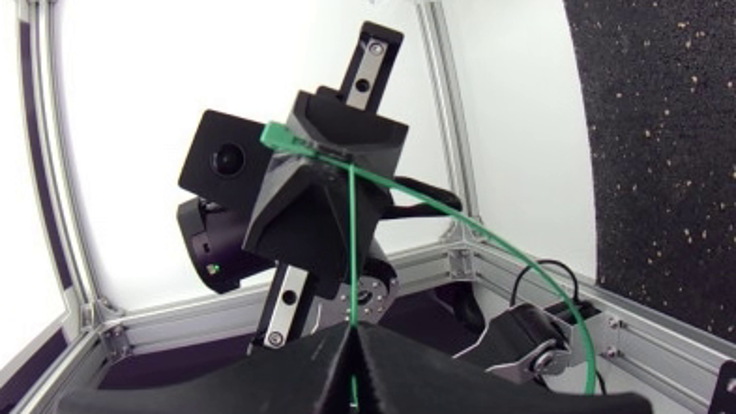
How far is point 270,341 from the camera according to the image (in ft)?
0.585

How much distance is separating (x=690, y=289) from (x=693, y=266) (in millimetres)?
25

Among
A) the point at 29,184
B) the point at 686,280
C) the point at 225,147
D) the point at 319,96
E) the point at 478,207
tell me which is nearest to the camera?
the point at 319,96

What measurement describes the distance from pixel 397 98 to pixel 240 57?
0.305 meters

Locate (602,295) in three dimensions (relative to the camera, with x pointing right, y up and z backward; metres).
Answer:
(0.287, -0.106, -0.459)

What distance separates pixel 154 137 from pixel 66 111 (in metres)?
0.197

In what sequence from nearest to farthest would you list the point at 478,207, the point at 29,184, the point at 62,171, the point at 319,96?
the point at 319,96
the point at 29,184
the point at 62,171
the point at 478,207

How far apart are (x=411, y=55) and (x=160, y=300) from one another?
2.220ft

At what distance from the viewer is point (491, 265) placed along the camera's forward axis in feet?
2.402

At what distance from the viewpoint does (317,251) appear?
169mm

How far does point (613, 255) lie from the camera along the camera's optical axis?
0.446 meters

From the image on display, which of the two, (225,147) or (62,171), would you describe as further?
(62,171)

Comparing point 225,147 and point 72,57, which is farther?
point 72,57

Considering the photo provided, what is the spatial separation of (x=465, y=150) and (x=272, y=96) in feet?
1.230

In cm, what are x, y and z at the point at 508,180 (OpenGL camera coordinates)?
(23.4, 4.4, -68.4)

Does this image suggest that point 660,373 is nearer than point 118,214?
Yes

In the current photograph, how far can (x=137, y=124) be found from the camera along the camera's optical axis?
0.685m

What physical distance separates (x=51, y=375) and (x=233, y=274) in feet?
1.548

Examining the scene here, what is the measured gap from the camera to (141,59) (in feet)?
2.200

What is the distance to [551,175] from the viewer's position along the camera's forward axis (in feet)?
1.853

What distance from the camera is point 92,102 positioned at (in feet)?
2.152

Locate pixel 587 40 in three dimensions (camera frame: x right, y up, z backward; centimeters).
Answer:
(24.8, 18.9, -41.0)

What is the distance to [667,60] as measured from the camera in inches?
12.16
